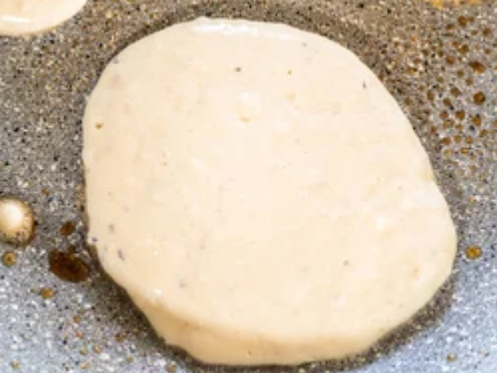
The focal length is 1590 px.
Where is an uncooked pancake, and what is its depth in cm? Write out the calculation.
Position in the image: (260, 196)
Edges: (104, 72), (416, 312)
Apparent size = √((416 - 104)² + (312 - 72)²) = 394 px
Physical size ≈ 10.6 cm
Distance from the camera = focal length · physical size / apparent size = 1590 · 10.6 / 394 = 42.8 cm
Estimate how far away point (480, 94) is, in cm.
43.4
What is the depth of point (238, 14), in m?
0.435
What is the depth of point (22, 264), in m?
0.435
